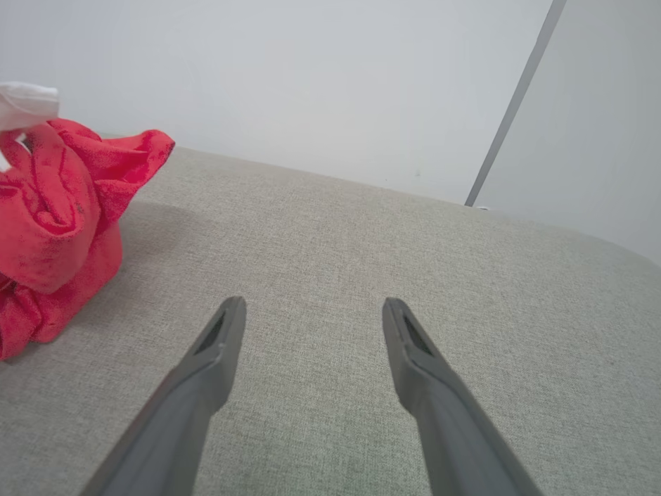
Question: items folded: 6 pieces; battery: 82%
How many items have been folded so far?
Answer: So far, 6 pieces have been folded.

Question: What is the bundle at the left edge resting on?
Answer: It is resting on a flat, grey-beige textured surface.

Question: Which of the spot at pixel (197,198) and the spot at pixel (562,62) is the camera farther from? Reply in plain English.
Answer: The spot at pixel (562,62) is the more distant one.

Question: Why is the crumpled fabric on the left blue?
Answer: It isn't blue; it's red.

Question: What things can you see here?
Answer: Crumpled cloth, something white, a textured surface, pale wall panels, gripper fingers

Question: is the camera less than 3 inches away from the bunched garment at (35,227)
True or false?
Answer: False

